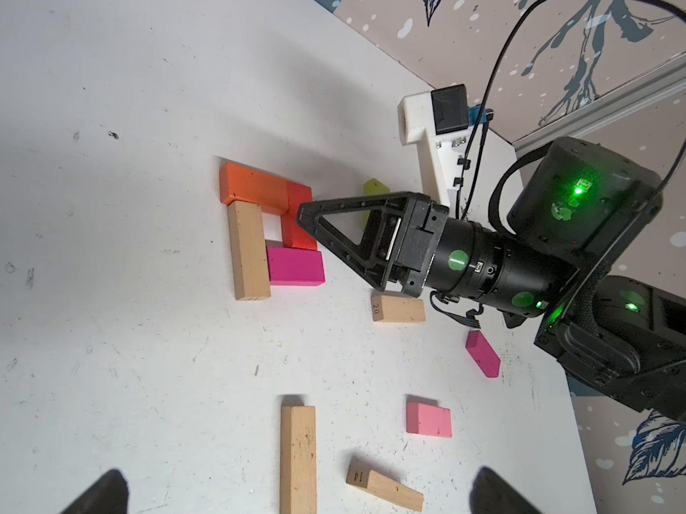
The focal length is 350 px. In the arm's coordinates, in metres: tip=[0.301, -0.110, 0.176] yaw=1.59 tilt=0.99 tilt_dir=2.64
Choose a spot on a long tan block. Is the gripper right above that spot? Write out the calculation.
Long tan block: pixel (296, 461)
Going straight down, the gripper lands at: (136, 447)
Gap right in the picture ≈ 0.112 m
Gap up in the picture ≈ -0.013 m
Picture right, in the arm's axes = (cos(yaw), sin(yaw)) = (cos(1.59), sin(1.59)) = (-0.019, 1.000)
Picture up, in the arm's axes = (-sin(yaw), cos(yaw)) = (-1.000, -0.019)
Move = gap right × picture right + gap up × picture up = 0.112 × (-0.019, 1.000) + (-0.013) × (-1.000, -0.019) = (0.011, 0.112) m
New position = tip + move = (0.301, -0.110) + (0.011, 0.112) = (0.312, 0.002) m
Distance to move = √(0.011² + 0.112²) = 0.113 m
Lined up (within 0.02 m)? 0.113 ≥ 0.02, so no
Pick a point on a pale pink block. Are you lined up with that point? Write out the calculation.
Pale pink block: pixel (427, 418)
Going straight down, the gripper lands at: (136, 447)
Gap right in the picture ≈ 0.282 m
Gap up in the picture ≈ 0.015 m
Picture right, in the arm's axes = (cos(yaw), sin(yaw)) = (cos(1.59), sin(1.59)) = (-0.019, 1.000)
Picture up, in the arm's axes = (-sin(yaw), cos(yaw)) = (-1.000, -0.019)
Move = gap right × picture right + gap up × picture up = 0.282 × (-0.019, 1.000) + 0.015 × (-1.000, -0.019) = (-0.020, 0.282) m
New position = tip + move = (0.301, -0.110) + (-0.020, 0.282) = (0.281, 0.172) m
Distance to move = √((-0.020)² + 0.282²) = 0.283 m
Lined up (within 0.02 m)? 0.283 ≥ 0.02, so no
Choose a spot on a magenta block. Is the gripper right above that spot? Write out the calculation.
Magenta block: pixel (294, 267)
Going straight down, the gripper lands at: (136, 447)
Gap right in the picture ≈ 0.106 m
Gap up in the picture ≈ 0.131 m
Picture right, in the arm's axes = (cos(yaw), sin(yaw)) = (cos(1.59), sin(1.59)) = (-0.019, 1.000)
Picture up, in the arm's axes = (-sin(yaw), cos(yaw)) = (-1.000, -0.019)
Move = gap right × picture right + gap up × picture up = 0.106 × (-0.019, 1.000) + 0.131 × (-1.000, -0.019) = (-0.133, 0.104) m
New position = tip + move = (0.301, -0.110) + (-0.133, 0.104) = (0.168, -0.006) m
Distance to move = √((-0.133)² + 0.104²) = 0.169 m
Lined up (within 0.02 m)? 0.169 ≥ 0.02, so no
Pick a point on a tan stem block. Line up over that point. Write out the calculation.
Tan stem block: pixel (247, 251)
Going straight down, the gripper lands at: (136, 447)
Gap right in the picture ≈ 0.060 m
Gap up in the picture ≈ 0.132 m
Picture right, in the arm's axes = (cos(yaw), sin(yaw)) = (cos(1.59), sin(1.59)) = (-0.019, 1.000)
Picture up, in the arm's axes = (-sin(yaw), cos(yaw)) = (-1.000, -0.019)
Move = gap right × picture right + gap up × picture up = 0.060 × (-0.019, 1.000) + 0.132 × (-1.000, -0.019) = (-0.133, 0.057) m
New position = tip + move = (0.301, -0.110) + (-0.133, 0.057) = (0.168, -0.053) m
Distance to move = √((-0.133)² + 0.057²) = 0.145 m
Lined up before moving (within 0.02 m)? 0.145 ≥ 0.02, so no
